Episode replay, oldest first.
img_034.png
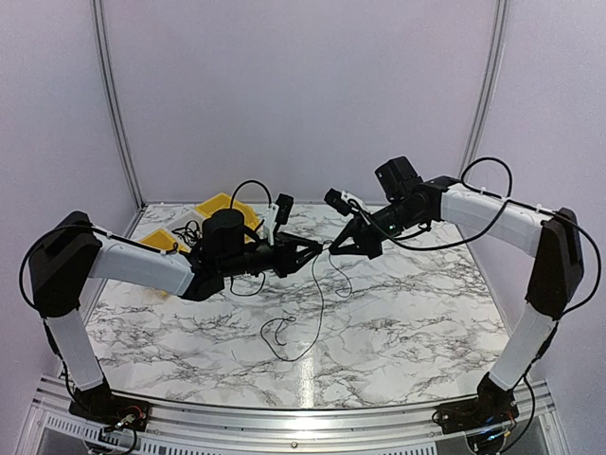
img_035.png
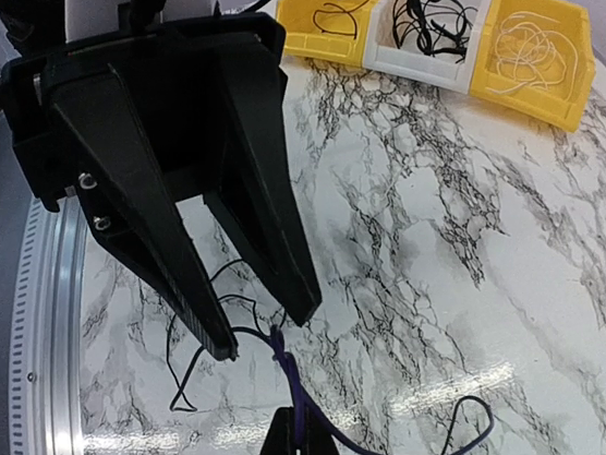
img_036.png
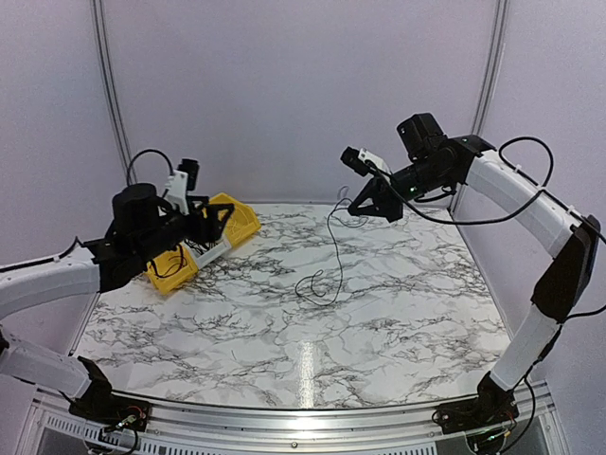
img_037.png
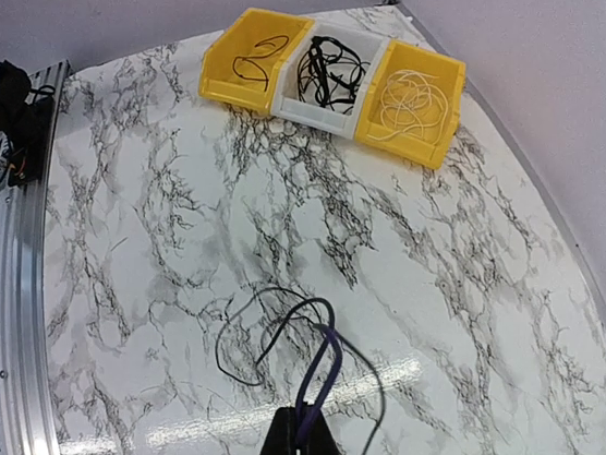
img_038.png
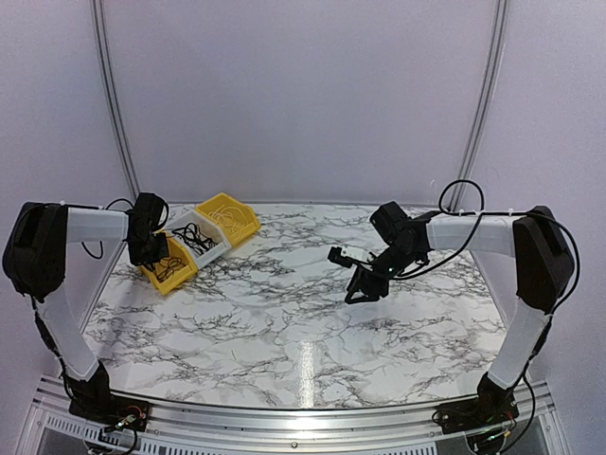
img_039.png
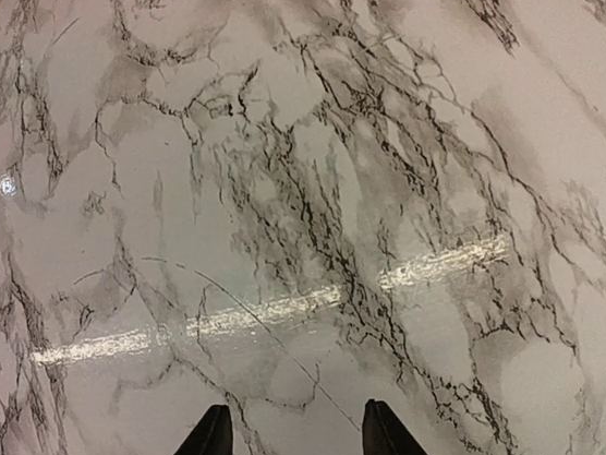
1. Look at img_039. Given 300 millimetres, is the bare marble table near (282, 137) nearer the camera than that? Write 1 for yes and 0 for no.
1
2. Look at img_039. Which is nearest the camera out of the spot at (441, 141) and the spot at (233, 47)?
the spot at (441, 141)
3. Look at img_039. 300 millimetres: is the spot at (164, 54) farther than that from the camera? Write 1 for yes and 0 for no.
0
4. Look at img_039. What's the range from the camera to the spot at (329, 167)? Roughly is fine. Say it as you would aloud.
one hundred sixty-six millimetres
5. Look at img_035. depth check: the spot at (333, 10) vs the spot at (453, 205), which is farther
the spot at (333, 10)
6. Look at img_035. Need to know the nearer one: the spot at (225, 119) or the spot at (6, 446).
the spot at (225, 119)
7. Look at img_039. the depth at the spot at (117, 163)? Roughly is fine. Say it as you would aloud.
one hundred eighty-four millimetres
